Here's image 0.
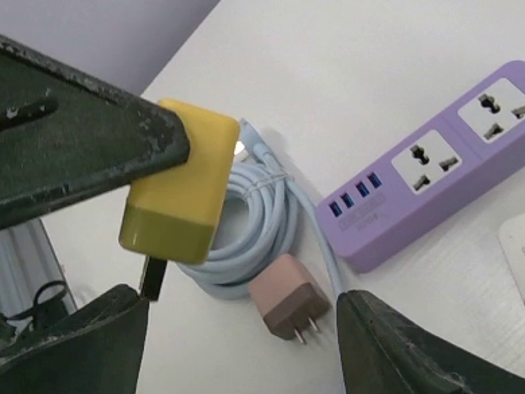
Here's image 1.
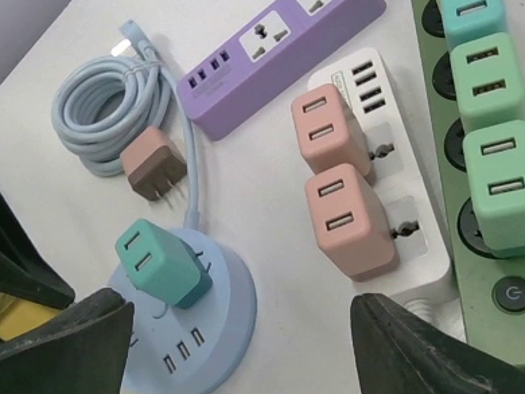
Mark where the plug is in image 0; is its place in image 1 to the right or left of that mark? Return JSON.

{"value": "left"}

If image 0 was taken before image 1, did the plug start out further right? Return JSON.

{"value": "yes"}

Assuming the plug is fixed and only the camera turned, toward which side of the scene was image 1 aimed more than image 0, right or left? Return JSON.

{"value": "right"}

